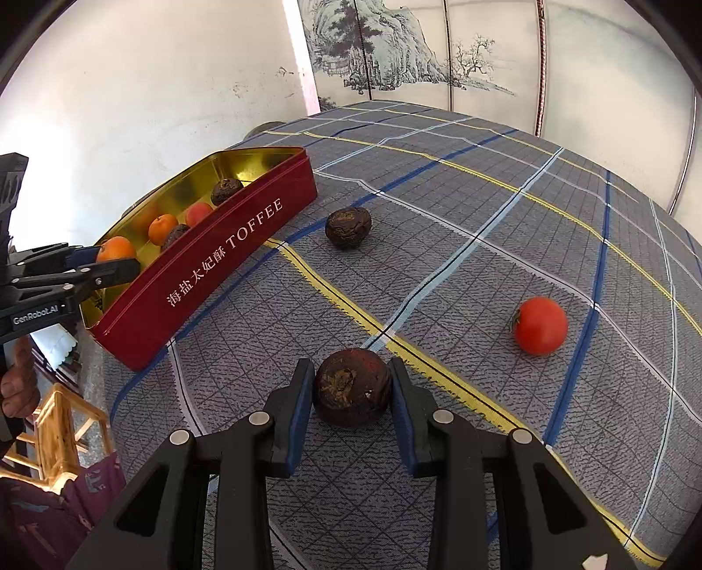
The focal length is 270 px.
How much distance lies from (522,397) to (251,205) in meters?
0.212

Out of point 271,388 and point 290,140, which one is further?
point 290,140

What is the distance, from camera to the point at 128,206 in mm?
1143

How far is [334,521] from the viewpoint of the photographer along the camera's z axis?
0.278 ft

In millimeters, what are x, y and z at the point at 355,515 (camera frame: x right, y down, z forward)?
(3, 91, 86)

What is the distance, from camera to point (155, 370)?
0.468 ft

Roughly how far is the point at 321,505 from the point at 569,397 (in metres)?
0.132

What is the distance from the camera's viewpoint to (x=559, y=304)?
5.33 inches

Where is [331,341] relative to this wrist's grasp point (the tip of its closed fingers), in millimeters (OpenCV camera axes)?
(-10, -13, 15)

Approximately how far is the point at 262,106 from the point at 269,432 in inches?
73.67

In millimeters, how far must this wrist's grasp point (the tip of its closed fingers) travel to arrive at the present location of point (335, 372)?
29

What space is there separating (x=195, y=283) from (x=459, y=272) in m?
0.177

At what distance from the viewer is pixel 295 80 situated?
1350 mm

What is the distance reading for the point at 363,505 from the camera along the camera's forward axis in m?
0.088

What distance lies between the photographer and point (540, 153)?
0.301 metres

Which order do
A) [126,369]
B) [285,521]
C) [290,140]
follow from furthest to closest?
[290,140]
[126,369]
[285,521]

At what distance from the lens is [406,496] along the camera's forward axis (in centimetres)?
8.8

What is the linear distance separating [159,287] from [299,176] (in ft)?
0.479

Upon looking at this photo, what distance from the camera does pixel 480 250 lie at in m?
0.174

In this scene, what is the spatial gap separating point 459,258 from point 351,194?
0.412 ft

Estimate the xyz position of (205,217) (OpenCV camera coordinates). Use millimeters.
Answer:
(-96, -54, 157)

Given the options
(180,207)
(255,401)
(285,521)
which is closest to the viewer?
(285,521)

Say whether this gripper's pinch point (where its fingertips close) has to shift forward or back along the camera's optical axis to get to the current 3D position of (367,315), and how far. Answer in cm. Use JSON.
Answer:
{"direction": "forward", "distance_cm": 2.3}

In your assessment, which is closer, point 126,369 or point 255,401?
point 255,401

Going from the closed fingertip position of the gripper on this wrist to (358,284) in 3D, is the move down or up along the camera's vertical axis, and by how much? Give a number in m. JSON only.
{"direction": "up", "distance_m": 0.045}

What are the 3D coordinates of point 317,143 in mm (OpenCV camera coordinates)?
(-50, -244, 375)

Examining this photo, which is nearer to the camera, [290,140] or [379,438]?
[379,438]
